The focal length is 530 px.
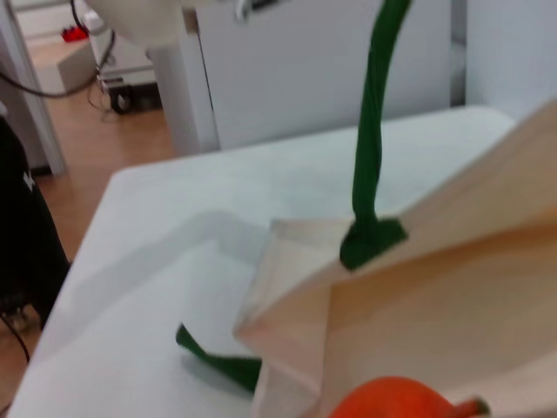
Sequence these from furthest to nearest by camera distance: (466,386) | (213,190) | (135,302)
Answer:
(213,190) > (135,302) > (466,386)

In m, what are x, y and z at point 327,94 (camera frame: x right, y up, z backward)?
(0.068, 0.181, -0.826)

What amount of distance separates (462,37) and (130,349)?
2.267ft

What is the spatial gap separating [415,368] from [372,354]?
0.03m

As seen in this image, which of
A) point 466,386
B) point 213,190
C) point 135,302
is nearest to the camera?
point 466,386

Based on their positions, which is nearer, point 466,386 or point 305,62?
point 466,386

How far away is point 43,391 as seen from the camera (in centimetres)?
41.0

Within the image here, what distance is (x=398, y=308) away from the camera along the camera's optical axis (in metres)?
0.42

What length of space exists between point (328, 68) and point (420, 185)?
0.923 feet

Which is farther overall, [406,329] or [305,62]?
[305,62]

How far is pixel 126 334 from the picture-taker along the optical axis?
45.6 cm

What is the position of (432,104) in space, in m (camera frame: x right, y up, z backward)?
(0.241, 0.172, -0.866)

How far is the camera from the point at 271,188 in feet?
2.19

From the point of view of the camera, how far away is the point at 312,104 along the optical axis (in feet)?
2.72

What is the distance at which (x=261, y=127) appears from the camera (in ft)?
2.73

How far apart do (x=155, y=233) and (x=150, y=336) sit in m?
0.18

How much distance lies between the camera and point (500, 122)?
751 mm

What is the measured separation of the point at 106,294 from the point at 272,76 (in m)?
0.44

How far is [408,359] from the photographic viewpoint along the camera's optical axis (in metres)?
0.38

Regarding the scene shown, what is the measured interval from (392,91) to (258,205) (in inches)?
13.56

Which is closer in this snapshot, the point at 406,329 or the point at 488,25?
the point at 406,329

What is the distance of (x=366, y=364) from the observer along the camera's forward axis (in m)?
0.38

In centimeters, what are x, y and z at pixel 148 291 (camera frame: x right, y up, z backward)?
(-13.1, -7.8, -50.8)
